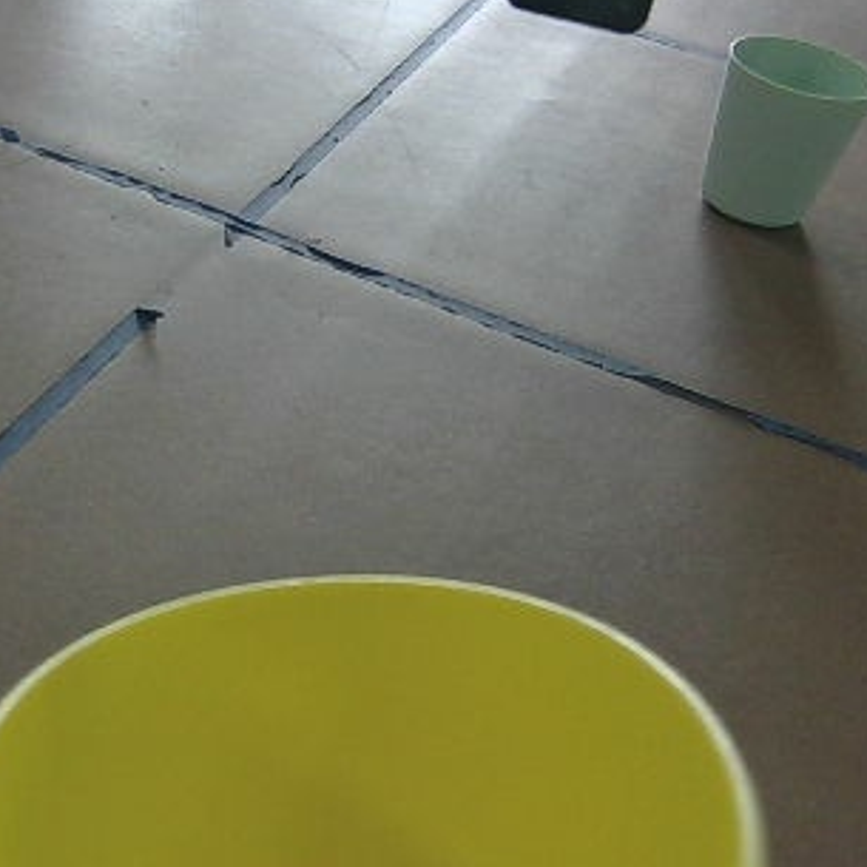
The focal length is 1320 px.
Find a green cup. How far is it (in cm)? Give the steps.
Location: (794, 95)
Edge pixels: (768, 225), (811, 43)
Size in the image = √((811 − 768)² + (225 − 43)²) = 187 px
Physical size ≈ 10.0 cm
Distance from the camera = focal length × physical size ÷ size in the image = 1320 × 10.0 ÷ 187 = 70.6 cm
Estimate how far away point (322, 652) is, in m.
0.152
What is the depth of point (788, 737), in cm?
42.7
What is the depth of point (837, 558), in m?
0.501
